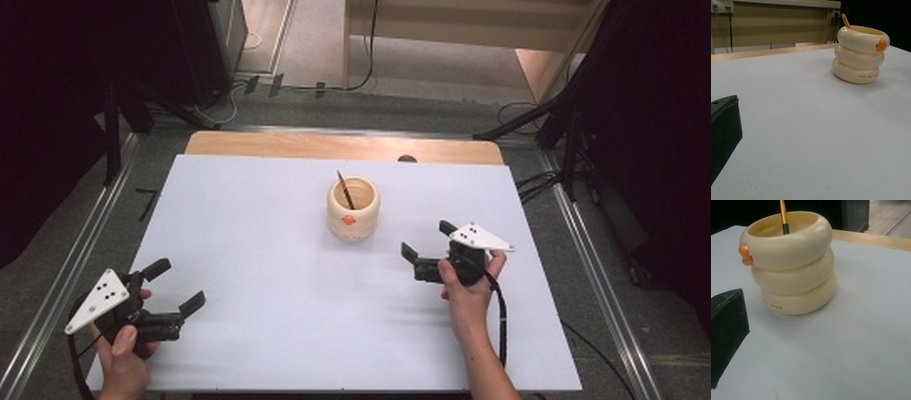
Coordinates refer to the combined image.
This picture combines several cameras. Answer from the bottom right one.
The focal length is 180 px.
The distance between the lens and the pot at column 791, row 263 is 17.8 cm.
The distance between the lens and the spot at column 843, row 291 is 25.2 cm.
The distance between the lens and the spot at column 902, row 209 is 249.8 cm.
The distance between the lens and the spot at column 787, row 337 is 20.5 cm.
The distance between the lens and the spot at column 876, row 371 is 15.8 cm.
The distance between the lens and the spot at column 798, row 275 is 19.0 cm.
